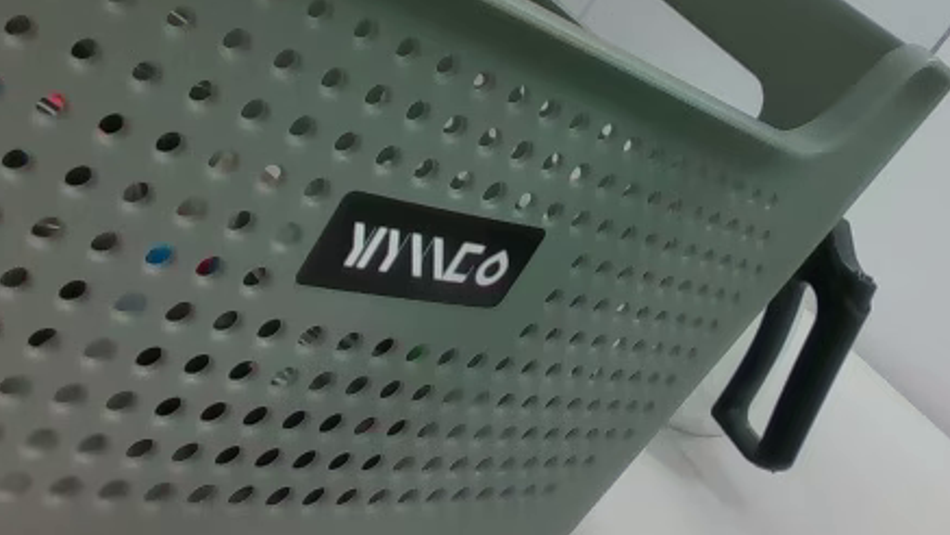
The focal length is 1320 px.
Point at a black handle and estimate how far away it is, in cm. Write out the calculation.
Pixel: (831, 272)
Opposite edges: (743, 453), (852, 240)
Apparent span = √((852 - 743)² + (453 - 240)²) = 239 px
Actual span ≈ 10.0 cm
Distance from the camera = focal length · actual span / apparent span = 1320 · 10.0 / 239 = 55.2 cm
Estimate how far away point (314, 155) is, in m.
0.228
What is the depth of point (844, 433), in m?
0.758
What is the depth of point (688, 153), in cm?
29.7
